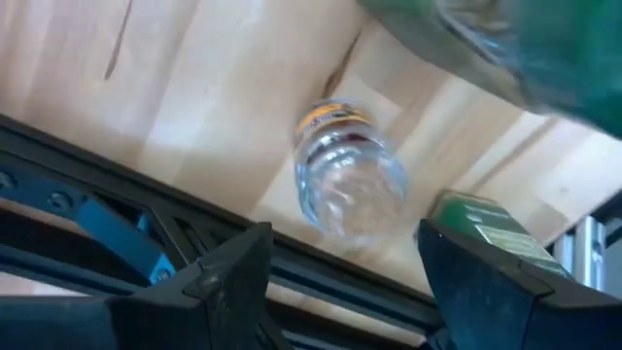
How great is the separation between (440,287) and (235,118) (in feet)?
0.384

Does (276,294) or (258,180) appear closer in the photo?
(258,180)

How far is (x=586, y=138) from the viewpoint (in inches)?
7.06

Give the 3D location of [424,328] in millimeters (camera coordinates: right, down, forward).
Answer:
(78, 106, 220)

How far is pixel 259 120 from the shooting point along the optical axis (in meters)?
0.157

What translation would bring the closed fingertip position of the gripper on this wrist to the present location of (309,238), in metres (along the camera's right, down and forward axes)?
(-0.013, 0.021, 0.094)

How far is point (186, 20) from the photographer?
13.0 cm

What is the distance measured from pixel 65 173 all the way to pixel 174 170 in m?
0.047

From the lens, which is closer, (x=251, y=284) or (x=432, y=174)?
(x=251, y=284)

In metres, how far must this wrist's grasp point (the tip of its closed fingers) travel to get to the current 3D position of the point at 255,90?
0.081

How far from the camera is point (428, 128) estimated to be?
0.167 m

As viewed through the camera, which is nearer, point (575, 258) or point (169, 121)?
point (169, 121)

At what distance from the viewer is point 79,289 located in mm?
175

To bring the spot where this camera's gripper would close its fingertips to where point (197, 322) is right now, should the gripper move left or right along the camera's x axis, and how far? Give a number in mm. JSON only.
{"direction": "left", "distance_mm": 30}

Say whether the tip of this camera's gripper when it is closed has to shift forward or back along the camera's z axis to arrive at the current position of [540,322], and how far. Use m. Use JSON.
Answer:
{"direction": "back", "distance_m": 0.055}

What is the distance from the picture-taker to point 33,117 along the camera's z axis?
14.7 cm

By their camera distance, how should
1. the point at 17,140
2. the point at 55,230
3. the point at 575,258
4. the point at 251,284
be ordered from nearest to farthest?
the point at 251,284, the point at 17,140, the point at 55,230, the point at 575,258

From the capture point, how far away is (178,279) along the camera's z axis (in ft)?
0.212

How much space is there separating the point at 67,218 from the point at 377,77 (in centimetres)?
16.2

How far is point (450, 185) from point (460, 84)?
2.46 inches

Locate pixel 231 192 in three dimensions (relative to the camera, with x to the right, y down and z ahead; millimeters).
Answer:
(-47, 9, 180)

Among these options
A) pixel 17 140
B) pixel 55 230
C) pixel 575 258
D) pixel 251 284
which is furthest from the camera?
pixel 575 258

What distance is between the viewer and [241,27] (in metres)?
0.133

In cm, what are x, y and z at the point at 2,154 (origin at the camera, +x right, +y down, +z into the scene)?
(-13.3, -1.0, 13.4)

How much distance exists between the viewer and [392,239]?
211 mm

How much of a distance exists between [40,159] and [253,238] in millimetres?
123

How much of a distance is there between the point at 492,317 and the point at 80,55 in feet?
0.575
